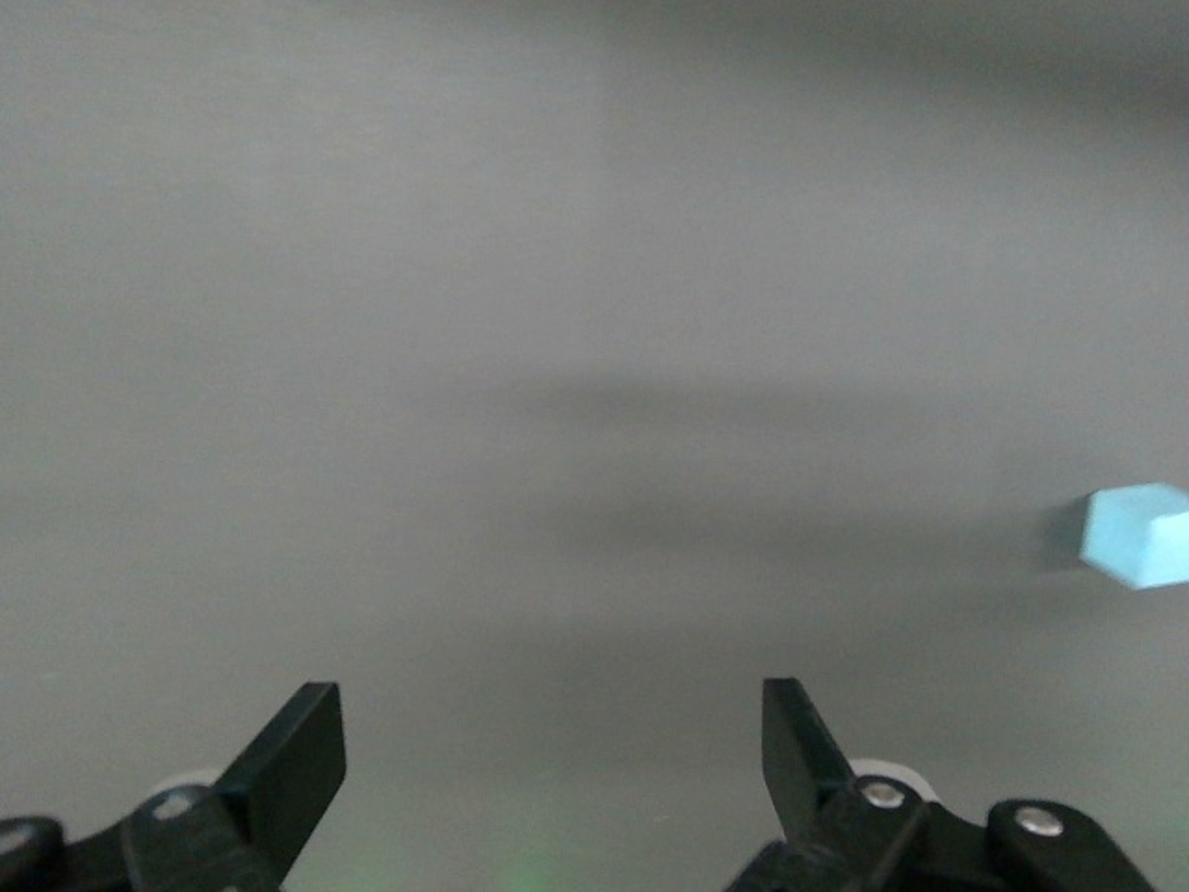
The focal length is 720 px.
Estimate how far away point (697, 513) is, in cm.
55.4
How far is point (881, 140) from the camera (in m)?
0.491
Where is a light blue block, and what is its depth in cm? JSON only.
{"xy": [1137, 524], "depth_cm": 57.1}
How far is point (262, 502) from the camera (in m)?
0.509
